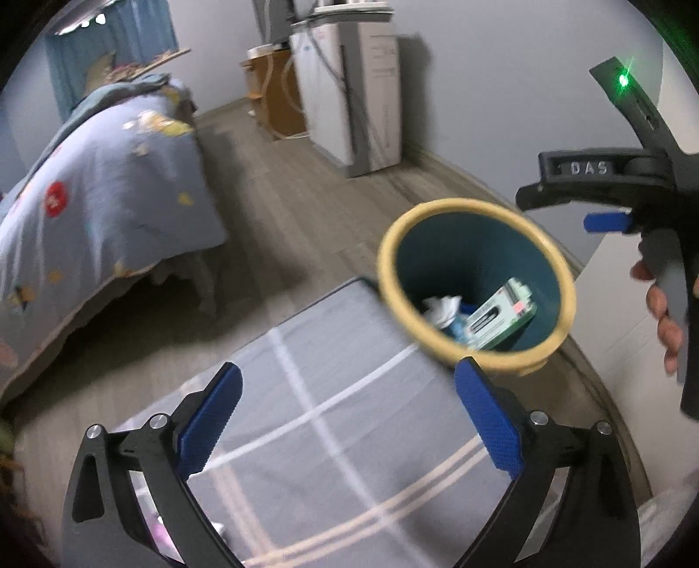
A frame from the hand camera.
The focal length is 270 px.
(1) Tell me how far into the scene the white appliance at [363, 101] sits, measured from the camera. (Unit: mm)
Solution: Relative to the camera, the white appliance at [363, 101] sits at a depth of 705 mm.
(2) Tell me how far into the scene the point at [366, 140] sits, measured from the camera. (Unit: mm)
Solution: Relative to the camera, the point at [366, 140] sits at a depth of 825 mm.
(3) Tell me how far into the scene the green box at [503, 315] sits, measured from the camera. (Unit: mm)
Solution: Relative to the camera, the green box at [503, 315] sits at a depth of 370 mm.
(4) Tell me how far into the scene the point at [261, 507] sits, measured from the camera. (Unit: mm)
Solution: Relative to the camera, the point at [261, 507] sits at a depth of 187 mm.
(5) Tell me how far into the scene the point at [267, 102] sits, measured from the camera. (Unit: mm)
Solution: Relative to the camera, the point at [267, 102] sits at a depth of 1084 mm.
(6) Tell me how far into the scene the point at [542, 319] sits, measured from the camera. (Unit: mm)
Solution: Relative to the camera, the point at [542, 319] sits at a depth of 303 mm.
